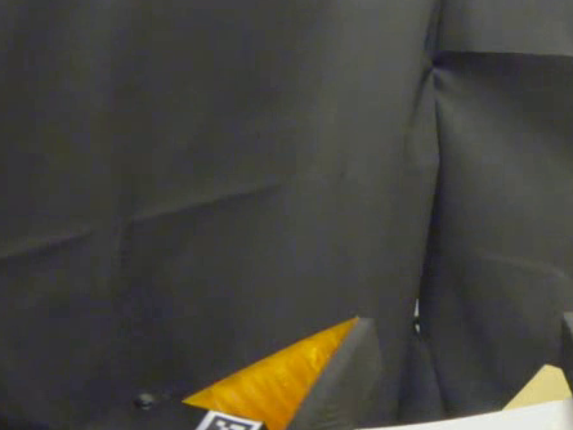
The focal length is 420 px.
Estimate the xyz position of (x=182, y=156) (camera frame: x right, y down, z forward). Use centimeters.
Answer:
(-15.8, -8.8, 59.0)

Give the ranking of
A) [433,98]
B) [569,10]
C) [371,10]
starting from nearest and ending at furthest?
[569,10], [371,10], [433,98]

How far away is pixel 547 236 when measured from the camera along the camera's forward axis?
1.946ft

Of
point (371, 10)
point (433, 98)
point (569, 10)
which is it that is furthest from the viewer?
point (433, 98)

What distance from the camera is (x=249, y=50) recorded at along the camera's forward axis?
0.563 m

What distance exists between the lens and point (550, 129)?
53.8 centimetres

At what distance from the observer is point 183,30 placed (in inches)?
20.68

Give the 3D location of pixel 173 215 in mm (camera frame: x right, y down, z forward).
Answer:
(-175, 7, 613)

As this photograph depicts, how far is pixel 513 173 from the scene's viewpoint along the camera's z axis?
2.026 feet

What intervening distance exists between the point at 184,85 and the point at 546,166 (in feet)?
1.928

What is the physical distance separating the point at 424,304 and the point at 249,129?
59.9 cm

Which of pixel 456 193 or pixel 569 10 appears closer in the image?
pixel 569 10

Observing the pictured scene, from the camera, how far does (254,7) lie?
53.9 cm

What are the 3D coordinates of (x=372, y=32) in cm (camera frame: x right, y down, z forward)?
(12.3, -33.4, 59.8)

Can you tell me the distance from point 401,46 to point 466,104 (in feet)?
0.561

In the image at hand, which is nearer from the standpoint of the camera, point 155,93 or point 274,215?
point 155,93

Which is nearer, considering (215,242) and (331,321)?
(215,242)

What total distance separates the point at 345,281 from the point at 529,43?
571mm

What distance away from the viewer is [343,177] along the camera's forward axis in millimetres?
670

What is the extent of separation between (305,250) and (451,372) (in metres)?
0.570

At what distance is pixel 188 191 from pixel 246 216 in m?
0.102

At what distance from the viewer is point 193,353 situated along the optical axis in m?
0.694

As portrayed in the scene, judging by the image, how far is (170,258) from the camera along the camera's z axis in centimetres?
63.3
